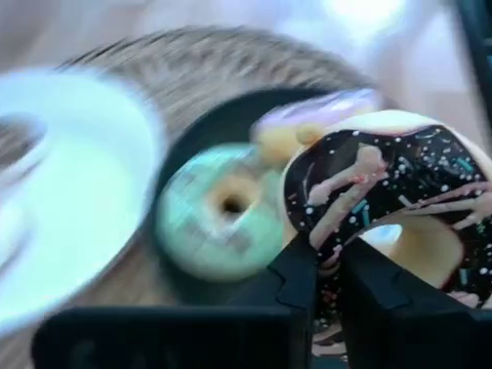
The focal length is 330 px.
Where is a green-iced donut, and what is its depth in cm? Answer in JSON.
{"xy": [220, 226], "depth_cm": 17.8}
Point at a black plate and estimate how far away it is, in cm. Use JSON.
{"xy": [222, 127], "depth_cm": 22.9}
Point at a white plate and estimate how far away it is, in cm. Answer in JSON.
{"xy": [83, 195], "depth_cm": 21.7}
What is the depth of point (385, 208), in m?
0.082
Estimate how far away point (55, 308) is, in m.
0.178
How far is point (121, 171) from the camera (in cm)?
22.7
